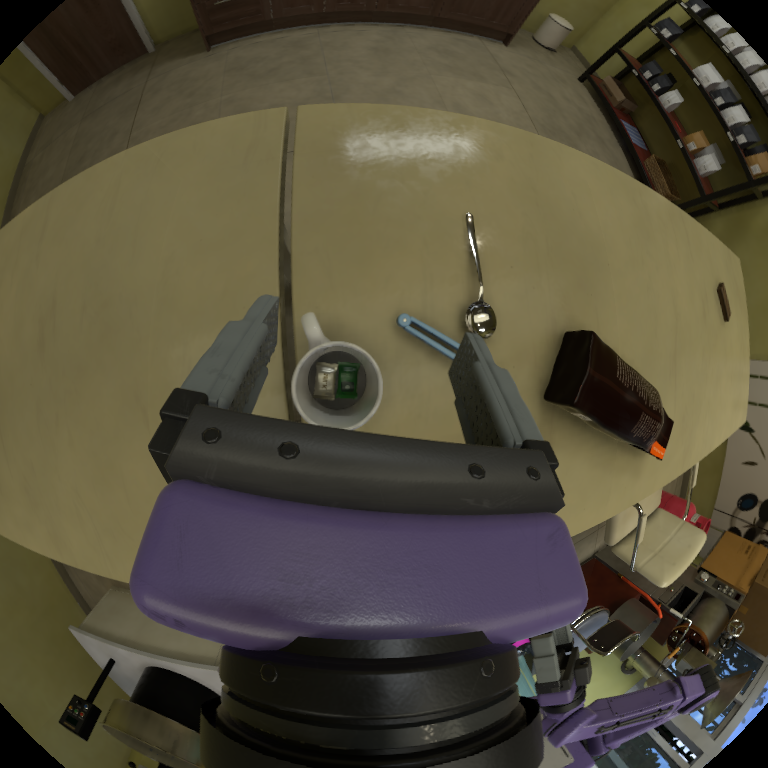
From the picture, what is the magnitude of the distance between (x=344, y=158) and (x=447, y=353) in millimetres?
299

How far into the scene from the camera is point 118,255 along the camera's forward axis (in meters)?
0.28

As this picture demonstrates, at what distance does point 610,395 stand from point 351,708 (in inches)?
18.09

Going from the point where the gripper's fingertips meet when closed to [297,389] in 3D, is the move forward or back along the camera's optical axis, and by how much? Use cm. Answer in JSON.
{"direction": "forward", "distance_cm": 10.8}

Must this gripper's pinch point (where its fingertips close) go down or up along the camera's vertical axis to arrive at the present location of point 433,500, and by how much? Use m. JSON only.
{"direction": "down", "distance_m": 0.049}

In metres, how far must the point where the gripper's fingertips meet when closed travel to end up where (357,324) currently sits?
0.20

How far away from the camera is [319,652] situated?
31 millimetres

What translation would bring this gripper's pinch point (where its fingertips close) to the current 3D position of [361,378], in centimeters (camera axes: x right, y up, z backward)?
(-1.9, -1.8, -19.5)

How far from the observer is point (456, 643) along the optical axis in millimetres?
34

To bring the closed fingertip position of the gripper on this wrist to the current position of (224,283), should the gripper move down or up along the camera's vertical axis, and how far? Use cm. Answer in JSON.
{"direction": "up", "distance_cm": 9.8}

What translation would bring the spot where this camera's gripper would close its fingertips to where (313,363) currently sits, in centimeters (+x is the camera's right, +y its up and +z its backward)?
(-7.3, -0.1, -18.5)

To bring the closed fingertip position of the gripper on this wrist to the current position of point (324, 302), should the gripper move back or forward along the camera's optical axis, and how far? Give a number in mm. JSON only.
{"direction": "forward", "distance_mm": 188}

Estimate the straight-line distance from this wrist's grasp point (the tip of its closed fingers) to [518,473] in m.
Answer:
0.10

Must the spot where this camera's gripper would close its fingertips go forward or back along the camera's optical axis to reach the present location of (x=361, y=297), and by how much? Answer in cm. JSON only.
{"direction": "forward", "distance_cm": 19.4}

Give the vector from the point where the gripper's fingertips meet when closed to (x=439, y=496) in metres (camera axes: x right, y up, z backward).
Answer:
(0.019, -0.048, 0.092)

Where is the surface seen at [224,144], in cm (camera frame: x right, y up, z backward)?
(-23.0, 34.6, -29.3)

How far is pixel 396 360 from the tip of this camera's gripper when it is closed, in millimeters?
208

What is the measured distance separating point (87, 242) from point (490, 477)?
22.94 inches

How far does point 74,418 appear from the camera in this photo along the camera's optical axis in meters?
0.29

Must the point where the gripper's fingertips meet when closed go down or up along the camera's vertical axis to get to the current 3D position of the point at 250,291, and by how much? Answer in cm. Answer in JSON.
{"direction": "up", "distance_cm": 8.6}
